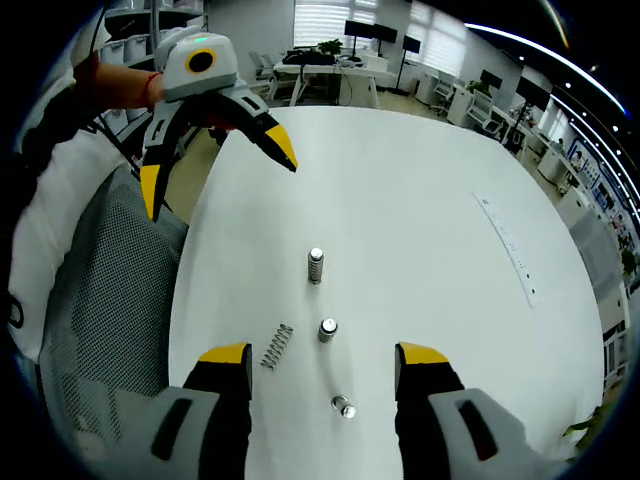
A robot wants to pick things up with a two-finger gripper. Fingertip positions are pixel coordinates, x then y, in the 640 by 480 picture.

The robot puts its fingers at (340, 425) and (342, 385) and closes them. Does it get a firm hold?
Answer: Yes

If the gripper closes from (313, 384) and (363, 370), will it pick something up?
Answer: No

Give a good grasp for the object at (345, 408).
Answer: [[325, 406], [362, 404]]

